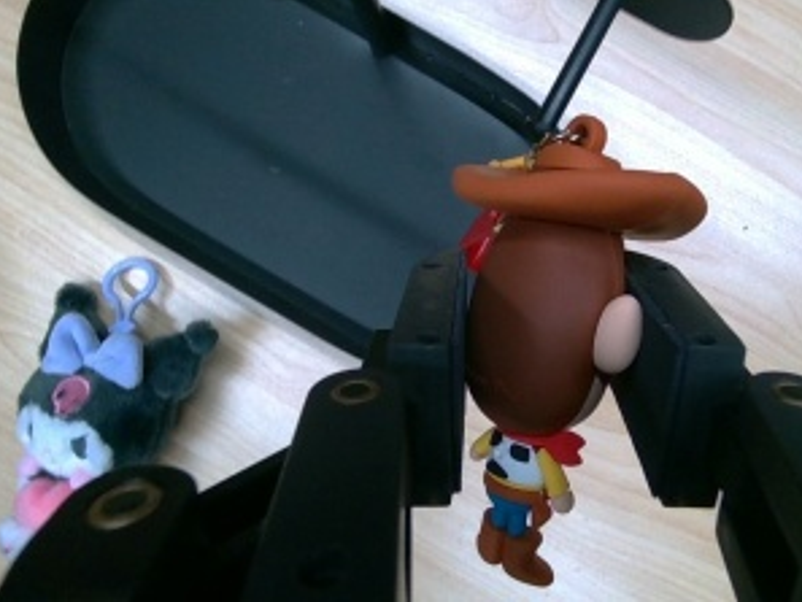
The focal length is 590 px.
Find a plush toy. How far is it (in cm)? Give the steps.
Location: (106, 387)
Endpoints: (26, 383), (161, 447)
Apparent size = √((161 - 26)² + (447 - 383)²) = 149 px
Actual size ≈ 6.8 cm
Distance = focal length × actual size / apparent size = 590 × 6.8 / 149 = 26.9 cm
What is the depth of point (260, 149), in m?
0.31
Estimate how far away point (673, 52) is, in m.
0.32
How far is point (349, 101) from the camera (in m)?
0.31
